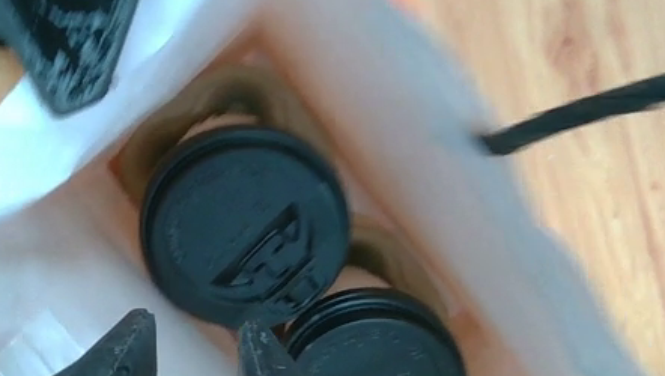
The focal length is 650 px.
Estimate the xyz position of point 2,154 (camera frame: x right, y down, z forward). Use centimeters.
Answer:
(-7.0, -0.8, 12.9)

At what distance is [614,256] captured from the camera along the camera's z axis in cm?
56.2

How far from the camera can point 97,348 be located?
0.110 m

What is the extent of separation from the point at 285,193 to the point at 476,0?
0.338 metres

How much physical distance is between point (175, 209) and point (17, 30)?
13.2cm

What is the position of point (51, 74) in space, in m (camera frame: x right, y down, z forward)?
(-0.056, -0.023, 0.124)

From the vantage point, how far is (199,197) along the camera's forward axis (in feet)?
0.810

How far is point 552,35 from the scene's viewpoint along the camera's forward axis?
56.9cm

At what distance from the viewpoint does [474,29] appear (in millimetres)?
530

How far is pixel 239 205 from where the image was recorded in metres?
0.252

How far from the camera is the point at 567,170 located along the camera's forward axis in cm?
55.3

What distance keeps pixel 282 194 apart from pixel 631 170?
422 mm

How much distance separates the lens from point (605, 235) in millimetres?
560

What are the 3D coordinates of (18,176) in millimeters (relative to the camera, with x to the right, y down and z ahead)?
(-68, -3, 131)

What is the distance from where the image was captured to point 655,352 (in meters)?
0.566

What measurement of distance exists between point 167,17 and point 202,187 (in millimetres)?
117

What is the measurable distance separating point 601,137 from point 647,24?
0.399ft
